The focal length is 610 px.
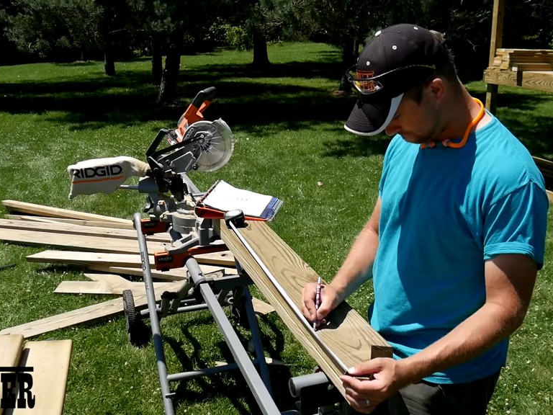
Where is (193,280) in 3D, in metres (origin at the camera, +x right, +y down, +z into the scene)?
(-0.43, 0.37, 3.14)

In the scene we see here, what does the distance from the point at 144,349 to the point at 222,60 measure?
23.6 metres

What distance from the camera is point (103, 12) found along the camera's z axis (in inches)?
481

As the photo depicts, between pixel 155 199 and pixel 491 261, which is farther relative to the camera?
pixel 155 199

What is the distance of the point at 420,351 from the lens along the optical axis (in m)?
1.75

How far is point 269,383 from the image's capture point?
3387mm

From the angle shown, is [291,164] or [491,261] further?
[291,164]

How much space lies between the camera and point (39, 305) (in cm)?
501

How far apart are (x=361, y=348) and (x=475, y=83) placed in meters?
18.7

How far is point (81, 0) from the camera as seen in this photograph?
1190 cm

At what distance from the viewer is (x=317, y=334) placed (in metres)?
1.89

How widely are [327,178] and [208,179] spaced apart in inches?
63.8

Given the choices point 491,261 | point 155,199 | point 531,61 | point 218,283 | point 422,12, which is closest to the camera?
point 491,261

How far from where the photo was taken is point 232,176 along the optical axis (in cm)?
852

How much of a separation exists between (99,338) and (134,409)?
0.91 metres

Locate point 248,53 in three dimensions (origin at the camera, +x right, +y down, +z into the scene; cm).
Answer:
(-136, -738, 2940)

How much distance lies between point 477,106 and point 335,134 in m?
9.59

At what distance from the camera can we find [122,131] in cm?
1170

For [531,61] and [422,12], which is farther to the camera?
[422,12]

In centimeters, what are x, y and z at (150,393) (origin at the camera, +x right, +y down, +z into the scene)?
(-80, 117, 389)

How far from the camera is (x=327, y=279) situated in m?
5.25

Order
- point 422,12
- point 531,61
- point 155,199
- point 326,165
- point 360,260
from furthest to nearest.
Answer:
point 422,12, point 326,165, point 531,61, point 155,199, point 360,260

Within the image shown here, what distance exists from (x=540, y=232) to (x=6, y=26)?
15.3 meters
